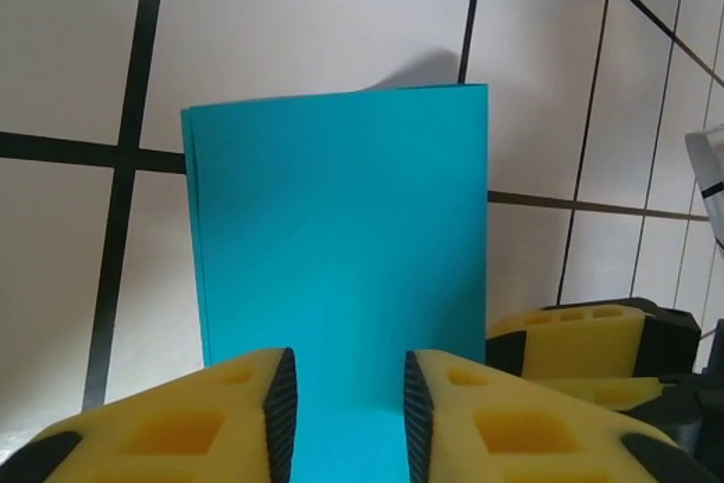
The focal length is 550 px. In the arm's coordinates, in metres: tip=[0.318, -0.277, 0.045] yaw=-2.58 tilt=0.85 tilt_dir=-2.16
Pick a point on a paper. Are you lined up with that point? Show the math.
Paper: at (339, 240)
Spot straight below the gripper: (228, 314)
Error right in the image ≈ 0.031 m
Error up in the image ≈ 0.011 m
Image right, in the arm's axes = (cos(yaw), sin(yaw)) = (cos(-2.58), sin(-2.58)) = (-0.846, -0.533)
Image up, in the arm's axes = (-sin(yaw), cos(yaw)) = (0.533, -0.846)
Move = error right · image right + error up · image up = 0.031 · (-0.846, -0.533) + 0.011 · (0.533, -0.846) = (-0.020, -0.026) m
New position = tip + move = (0.318, -0.277) + (-0.020, -0.026) = (0.298, -0.303) m
Length of the move = √((-0.020)² + (-0.026)²) = 0.033 m
Lined up (within 0.02 m)? 0.033 ≥ 0.02, so no
